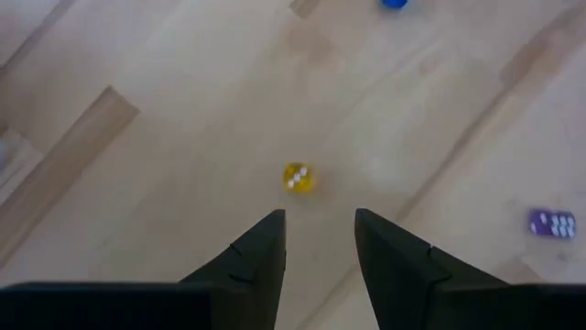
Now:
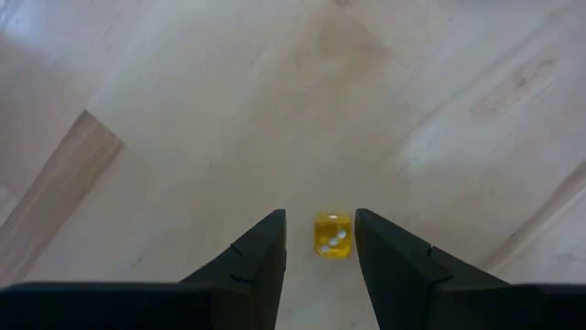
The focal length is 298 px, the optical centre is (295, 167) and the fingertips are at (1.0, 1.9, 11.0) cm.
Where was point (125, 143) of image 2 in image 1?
[140, 110]
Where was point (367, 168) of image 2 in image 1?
[323, 131]
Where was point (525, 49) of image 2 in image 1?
[423, 50]
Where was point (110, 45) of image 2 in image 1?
[134, 37]
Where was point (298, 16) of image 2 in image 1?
[272, 23]
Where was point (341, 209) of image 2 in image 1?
[304, 160]
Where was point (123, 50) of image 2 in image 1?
[144, 43]
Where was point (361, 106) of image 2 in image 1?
[317, 88]
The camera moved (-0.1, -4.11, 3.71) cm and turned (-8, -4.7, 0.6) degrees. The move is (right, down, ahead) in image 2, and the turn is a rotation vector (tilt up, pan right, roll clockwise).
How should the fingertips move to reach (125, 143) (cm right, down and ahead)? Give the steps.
In image 1: (140, 110)
Lens distortion: small
Corrected for the turn = (140, 110) rotated by (8, 4.7, -0.6) degrees = (164, 70)
Disparity in y = 70 - 143 = -73 px
Pixels from centre = 70 - 167 = -97 px
Depth = (focal length × move down - pixels from centre × move ahead) / disparity = (298 × (-4.11) - (-97) × 3.71) / (-73) = (-1224.78 - (-359.87)) / (-73) = -864.91 / (-73) = 11.8 cm
Right of the camera = (x - centre x) × depth / focal length = (125 - 295) × 11.8 / 298 = -6.7 cm
Down from the camera = (y - centre y) × depth / focal length = (143 - 167) × 11.8 / 298 = -1.0 cm
Offset = (right, down, depth) - fingertips = (-6.7, -1.0, 11.8) - (1.0, 1.9, 11.0) = (-7.7, -2.9, 0.8) cm
Is that point where the fingertips would close? no
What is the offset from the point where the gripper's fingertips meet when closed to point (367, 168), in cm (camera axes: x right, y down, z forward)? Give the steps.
In image 1: (323, 131)
Lens distortion: small
Corrected for the turn = (323, 131) rotated by (8, 4.7, -0.6) degrees = (348, 87)
Disparity in y = 87 - 168 = -81 px
Pixels from centre = 87 - 167 = -80 px
Depth = (focal length × move down - pixels from centre × move ahead) / disparity = (298 × (-4.11) - (-80) × 3.71) / (-81) = (-1224.78 - (-296.8)) / (-81) = -927.98 / (-81) = 11.5 cm
Right of the camera = (x - centre x) × depth / focal length = (367 - 295) × 11.5 / 298 = 2.8 cm
Down from the camera = (y - centre y) × depth / focal length = (168 - 167) × 11.5 / 298 = 0.0 cm
Offset = (right, down, depth) - fingertips = (2.8, 0.0, 11.5) - (1.0, 1.9, 11.0) = (1.8, -1.9, 0.5) cm
Is that point where the fingertips would close? maybe
